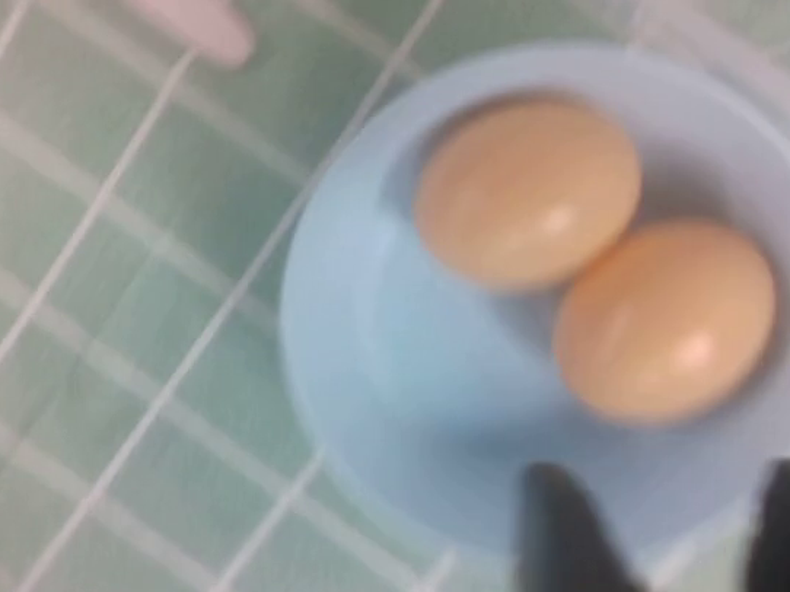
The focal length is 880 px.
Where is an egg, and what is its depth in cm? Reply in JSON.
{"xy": [531, 182], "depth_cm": 19.4}
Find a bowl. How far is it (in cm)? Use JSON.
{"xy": [426, 387], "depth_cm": 24.2}
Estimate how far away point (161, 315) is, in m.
0.256
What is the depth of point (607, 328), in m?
0.198
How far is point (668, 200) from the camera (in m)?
0.220
